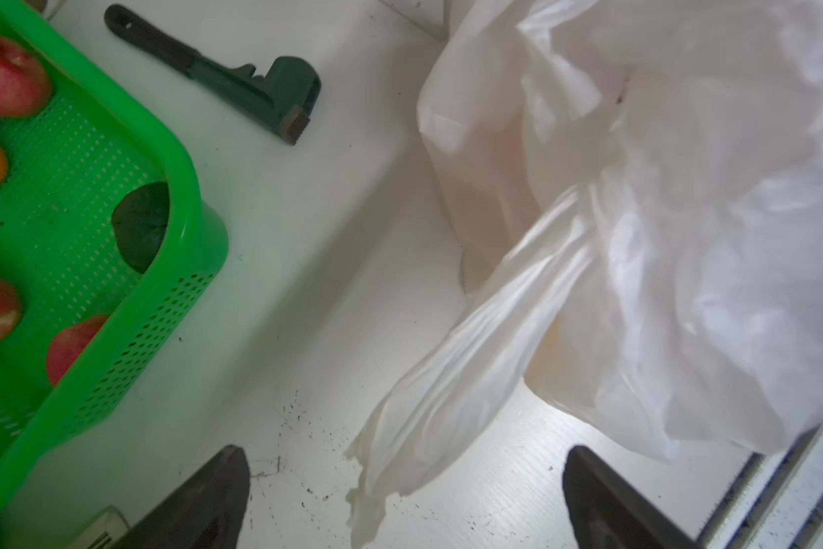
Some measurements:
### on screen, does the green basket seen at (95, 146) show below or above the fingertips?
In the image, the green basket seen at (95, 146) is above the fingertips.

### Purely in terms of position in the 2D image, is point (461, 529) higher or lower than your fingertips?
Point (461, 529) is lower in the 2D image.

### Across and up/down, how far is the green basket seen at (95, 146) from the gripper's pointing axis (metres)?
It's 0.282 m to the left and 0.051 m up in the gripper's frame.

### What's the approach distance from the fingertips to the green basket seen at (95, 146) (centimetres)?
Around 26.3 cm forward.

